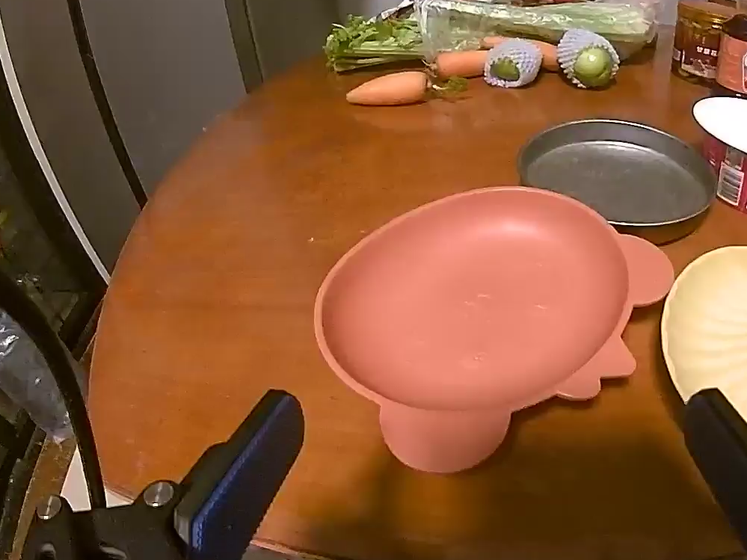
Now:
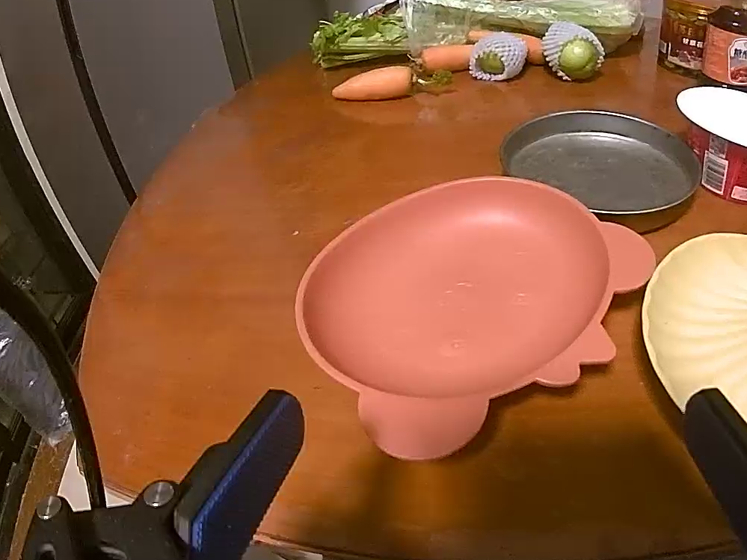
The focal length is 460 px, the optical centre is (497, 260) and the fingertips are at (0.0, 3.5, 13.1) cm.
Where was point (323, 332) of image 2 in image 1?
[343, 343]
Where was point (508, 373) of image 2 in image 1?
[530, 386]
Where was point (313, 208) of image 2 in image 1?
[328, 215]
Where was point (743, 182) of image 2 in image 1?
out of view
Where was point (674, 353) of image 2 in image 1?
[691, 366]
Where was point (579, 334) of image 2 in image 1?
[600, 347]
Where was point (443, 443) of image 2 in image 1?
[465, 457]
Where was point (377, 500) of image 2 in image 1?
[385, 509]
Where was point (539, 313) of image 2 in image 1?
[559, 326]
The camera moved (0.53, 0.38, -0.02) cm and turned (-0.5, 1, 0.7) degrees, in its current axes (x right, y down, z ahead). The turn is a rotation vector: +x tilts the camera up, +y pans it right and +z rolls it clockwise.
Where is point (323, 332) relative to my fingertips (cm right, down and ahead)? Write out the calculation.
Same point in image 1: (343, 343)
Lens distortion: too large to triangulate
Depth by eye ≈ 19.4 cm
Right of the camera ≈ -7.8 cm
Down from the camera ≈ 3.2 cm
From the fingertips = (right, down, depth) - fingertips = (-7.8, 3.2, 19.4) - (0.0, 3.5, 13.1) = (-7.8, -0.3, 6.3) cm
Between the fingers? no
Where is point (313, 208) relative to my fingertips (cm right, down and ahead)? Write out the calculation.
Same point in image 1: (328, 215)
Lens distortion: small
Without the rotation = (328, 215) rotated by (0.5, -1, -0.7) degrees = (318, 213)
Parallax in x = 318 - 313 = 5 px, too small to triangulate
Depth by eye ≈ 30.1 cm
Right of the camera ≈ -12.8 cm
Down from the camera ≈ -3.6 cm
From the fingertips = (right, down, depth) - fingertips = (-12.8, -3.6, 30.1) - (0.0, 3.5, 13.1) = (-12.8, -7.1, 17.0) cm
Between the fingers? no
